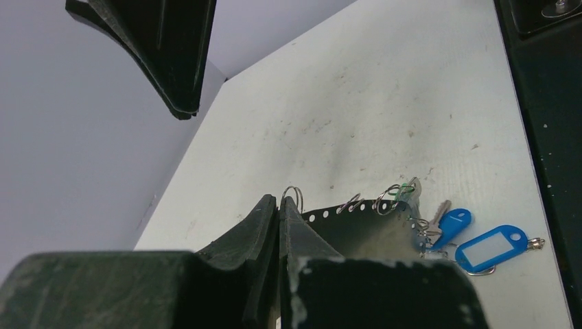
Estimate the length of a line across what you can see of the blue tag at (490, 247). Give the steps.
Physical span ≈ 2.2 cm
Edge pixels: (484, 234), (498, 263)
Span in the image = √((498 - 484)² + (263 - 234)²) = 32 px
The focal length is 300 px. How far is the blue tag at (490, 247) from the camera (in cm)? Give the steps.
Distance = focal length × physical span / span in the image = 300 × 2.2 / 32 = 20.6 cm
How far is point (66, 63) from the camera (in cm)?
65.0
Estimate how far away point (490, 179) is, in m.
0.246
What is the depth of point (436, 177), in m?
0.278
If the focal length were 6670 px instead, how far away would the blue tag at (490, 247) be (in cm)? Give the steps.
Distance = focal length × physical span / span in the image = 6670 × 2.2 / 32 = 458.6 cm
